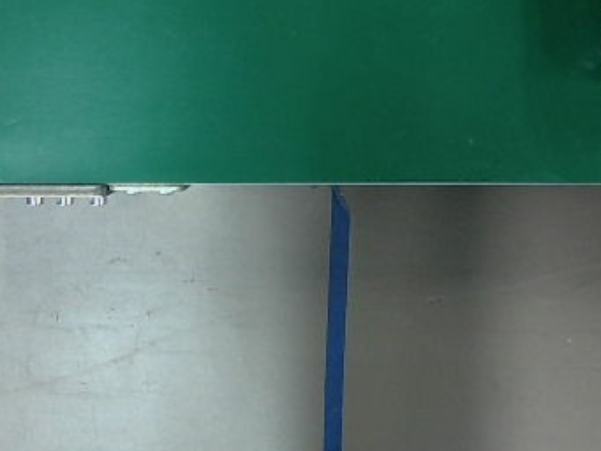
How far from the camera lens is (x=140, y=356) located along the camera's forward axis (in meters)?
0.438

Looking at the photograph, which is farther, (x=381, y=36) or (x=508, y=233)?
(x=508, y=233)

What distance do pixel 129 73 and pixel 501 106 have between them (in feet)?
0.524

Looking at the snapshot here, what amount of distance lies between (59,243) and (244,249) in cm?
9.8

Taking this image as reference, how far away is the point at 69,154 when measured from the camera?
352 mm

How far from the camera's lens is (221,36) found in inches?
13.69

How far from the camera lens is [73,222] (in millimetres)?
427

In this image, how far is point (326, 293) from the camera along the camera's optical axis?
0.436 meters

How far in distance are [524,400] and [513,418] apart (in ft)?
0.037

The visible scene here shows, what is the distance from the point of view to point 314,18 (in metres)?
0.348

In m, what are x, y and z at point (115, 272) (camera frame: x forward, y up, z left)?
(0.431, -0.025, 0.099)

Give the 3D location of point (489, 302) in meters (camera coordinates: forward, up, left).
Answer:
(0.440, -0.041, -0.100)

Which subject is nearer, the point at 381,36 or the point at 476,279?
the point at 381,36

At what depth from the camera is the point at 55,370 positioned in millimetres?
438

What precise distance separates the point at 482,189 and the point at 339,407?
14.0 centimetres

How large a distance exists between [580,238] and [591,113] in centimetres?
10.0

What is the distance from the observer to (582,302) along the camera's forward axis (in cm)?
44.1

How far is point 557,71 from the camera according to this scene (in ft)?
1.160

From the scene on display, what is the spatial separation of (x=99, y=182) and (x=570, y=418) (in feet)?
0.925

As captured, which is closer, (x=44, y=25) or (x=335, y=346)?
(x=44, y=25)

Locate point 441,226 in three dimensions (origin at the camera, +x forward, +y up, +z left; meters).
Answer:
(0.433, -0.001, -0.074)
